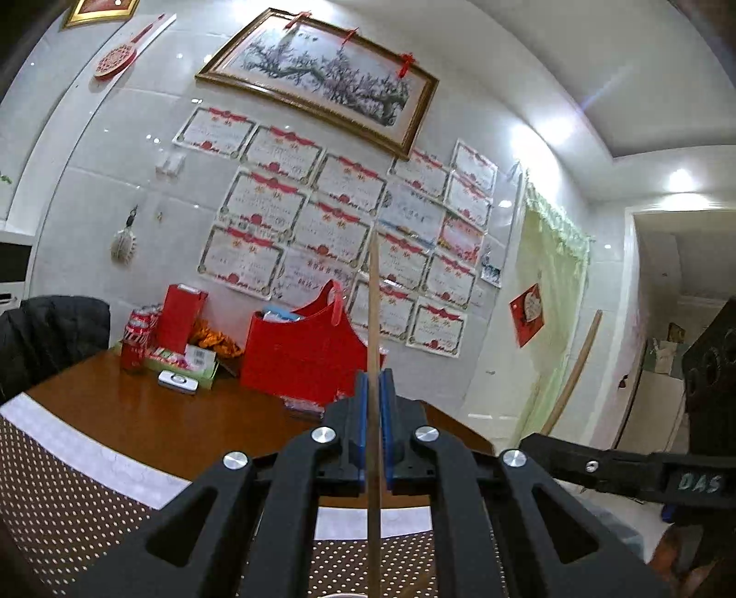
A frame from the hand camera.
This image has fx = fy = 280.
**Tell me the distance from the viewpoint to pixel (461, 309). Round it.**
It's about 48 inches away.

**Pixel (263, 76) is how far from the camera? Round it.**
Roughly 31 inches.

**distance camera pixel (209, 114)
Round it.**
The camera is 29 inches from pixel (209, 114).

